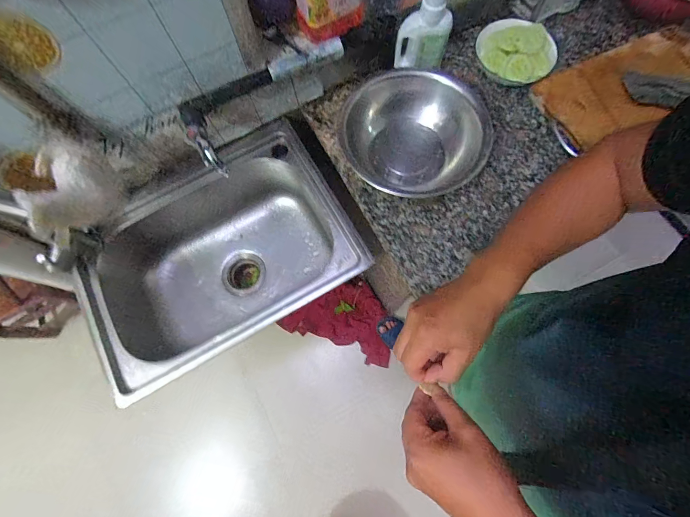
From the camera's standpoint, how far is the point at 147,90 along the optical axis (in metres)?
0.527

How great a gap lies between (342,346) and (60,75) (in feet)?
3.612

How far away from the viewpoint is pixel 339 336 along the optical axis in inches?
51.13

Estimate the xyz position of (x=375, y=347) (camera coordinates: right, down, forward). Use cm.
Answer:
(11.8, 34.9, 127.9)

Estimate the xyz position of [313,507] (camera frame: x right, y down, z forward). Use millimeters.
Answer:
(-116, 906, 1185)

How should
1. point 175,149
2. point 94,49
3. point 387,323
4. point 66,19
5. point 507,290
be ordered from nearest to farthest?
point 507,290, point 66,19, point 94,49, point 175,149, point 387,323

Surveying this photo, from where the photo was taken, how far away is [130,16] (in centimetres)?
43.2

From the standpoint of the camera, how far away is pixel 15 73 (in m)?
0.421

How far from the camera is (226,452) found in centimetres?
126.2

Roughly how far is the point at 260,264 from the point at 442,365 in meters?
0.610

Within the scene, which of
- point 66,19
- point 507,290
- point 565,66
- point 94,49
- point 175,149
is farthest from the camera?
point 565,66

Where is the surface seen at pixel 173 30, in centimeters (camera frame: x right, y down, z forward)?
(-24.7, -32.9, 47.1)

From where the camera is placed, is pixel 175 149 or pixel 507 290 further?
pixel 175 149

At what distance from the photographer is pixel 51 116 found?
481 mm

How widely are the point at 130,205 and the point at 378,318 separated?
912 millimetres

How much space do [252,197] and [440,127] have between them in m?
0.472

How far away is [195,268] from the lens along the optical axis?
817 mm

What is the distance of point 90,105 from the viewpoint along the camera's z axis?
0.502 metres

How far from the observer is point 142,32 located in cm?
45.5

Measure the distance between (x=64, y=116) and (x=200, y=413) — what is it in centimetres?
118.4

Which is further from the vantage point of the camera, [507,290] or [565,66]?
[565,66]

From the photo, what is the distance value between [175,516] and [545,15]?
6.217 ft
